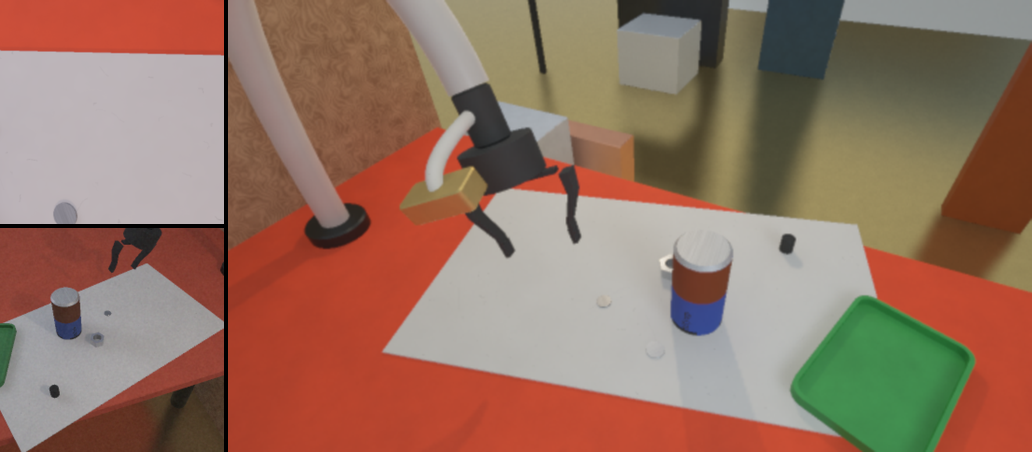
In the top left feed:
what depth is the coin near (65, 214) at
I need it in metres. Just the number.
0.237
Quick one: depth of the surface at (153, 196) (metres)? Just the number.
0.218
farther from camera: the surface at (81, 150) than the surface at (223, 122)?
yep
